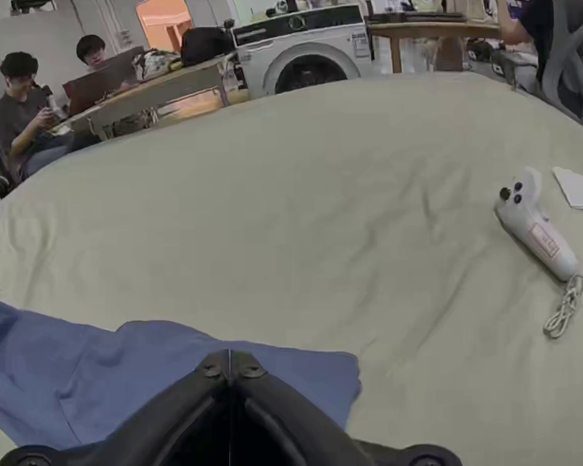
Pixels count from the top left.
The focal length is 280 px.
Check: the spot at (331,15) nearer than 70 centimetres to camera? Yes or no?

No

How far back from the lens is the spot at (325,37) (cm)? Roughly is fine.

~106 centimetres

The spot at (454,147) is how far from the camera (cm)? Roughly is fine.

~41 centimetres

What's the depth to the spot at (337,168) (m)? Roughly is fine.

~0.42 metres

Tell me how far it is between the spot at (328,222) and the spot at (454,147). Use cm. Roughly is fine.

~27 centimetres

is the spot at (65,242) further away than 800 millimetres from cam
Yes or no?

No

